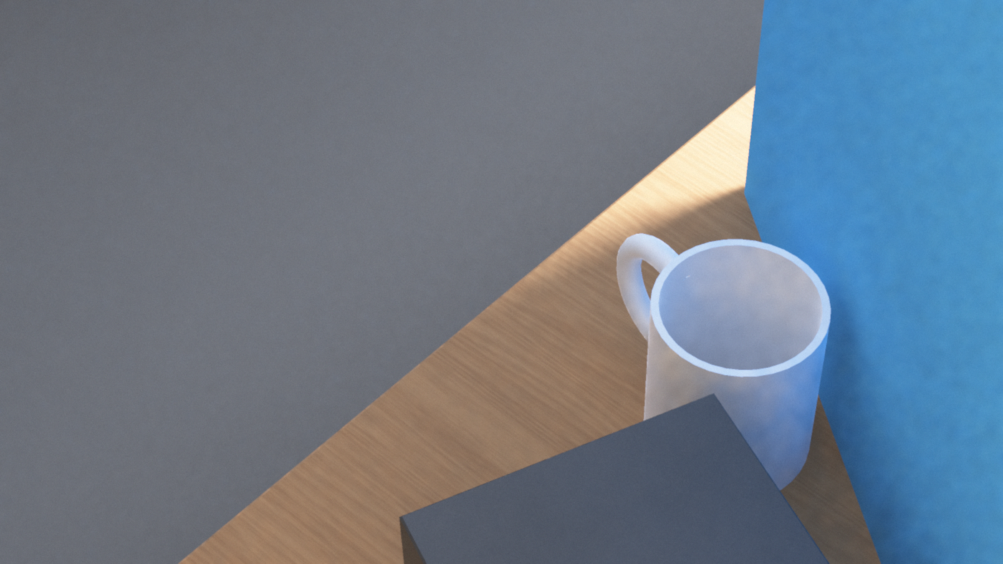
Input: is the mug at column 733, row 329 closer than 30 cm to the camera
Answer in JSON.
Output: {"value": false}
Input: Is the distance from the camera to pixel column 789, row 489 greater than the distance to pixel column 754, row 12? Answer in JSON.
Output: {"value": false}
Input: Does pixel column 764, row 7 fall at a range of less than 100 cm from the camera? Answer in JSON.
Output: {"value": true}
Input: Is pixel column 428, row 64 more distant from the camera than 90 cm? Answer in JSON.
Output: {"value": true}
